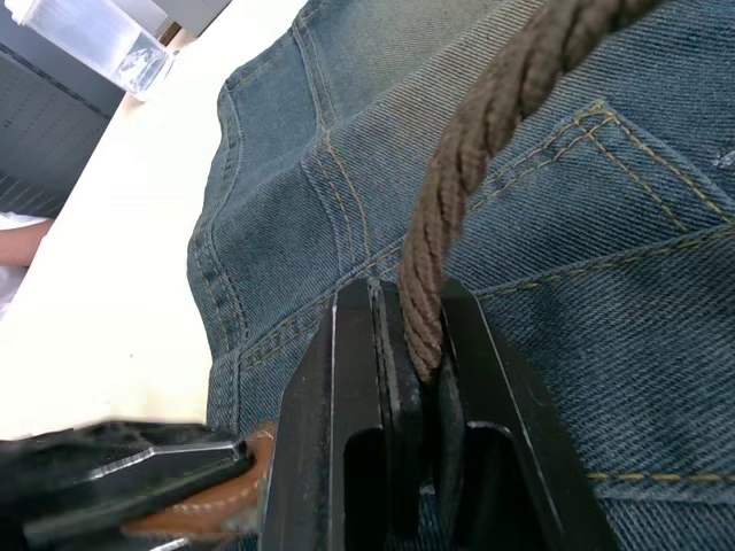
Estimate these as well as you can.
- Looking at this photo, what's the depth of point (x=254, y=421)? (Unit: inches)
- 5.2 in
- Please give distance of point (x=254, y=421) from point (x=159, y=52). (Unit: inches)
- 20.0 in
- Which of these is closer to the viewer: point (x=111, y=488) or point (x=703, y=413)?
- point (x=703, y=413)
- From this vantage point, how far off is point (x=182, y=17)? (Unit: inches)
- 18.6 in
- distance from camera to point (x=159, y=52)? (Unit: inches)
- 19.6 in
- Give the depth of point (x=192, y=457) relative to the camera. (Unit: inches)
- 4.0 in
